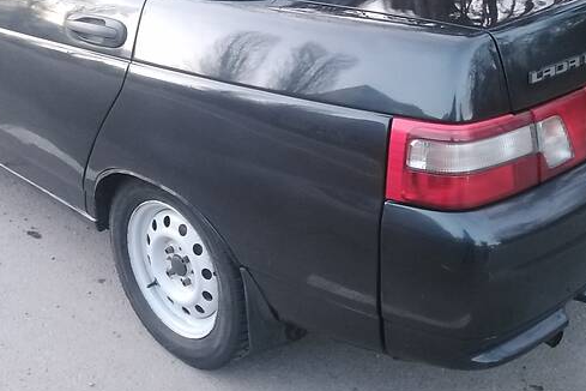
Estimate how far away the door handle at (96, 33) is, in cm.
175.0
